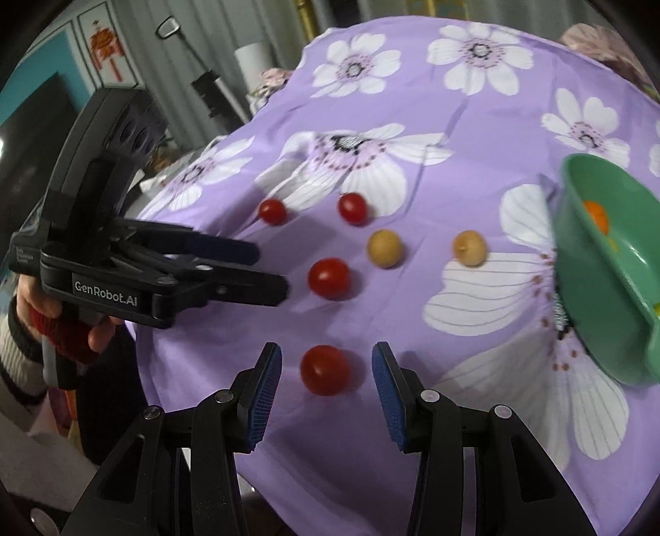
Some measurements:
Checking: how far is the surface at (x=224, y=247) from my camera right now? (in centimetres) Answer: Estimated at 18.1cm.
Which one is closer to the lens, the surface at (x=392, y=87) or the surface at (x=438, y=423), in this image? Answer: Pretty sure it's the surface at (x=438, y=423).
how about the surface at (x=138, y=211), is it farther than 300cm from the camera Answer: No.
